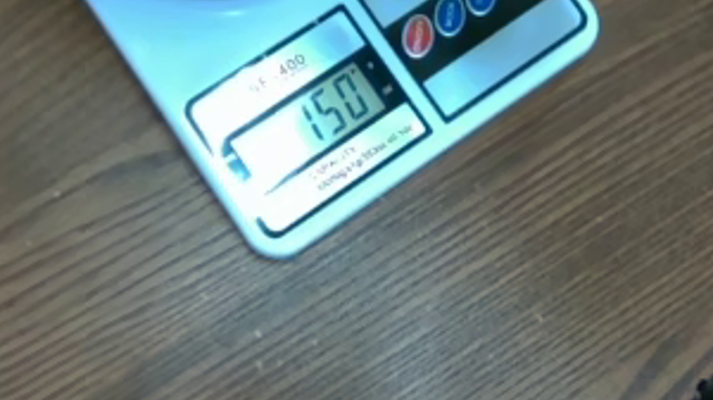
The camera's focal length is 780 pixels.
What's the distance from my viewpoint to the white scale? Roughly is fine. 271 mm.
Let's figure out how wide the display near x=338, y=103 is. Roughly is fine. 20 mm.
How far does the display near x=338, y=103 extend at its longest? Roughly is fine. 51 mm.
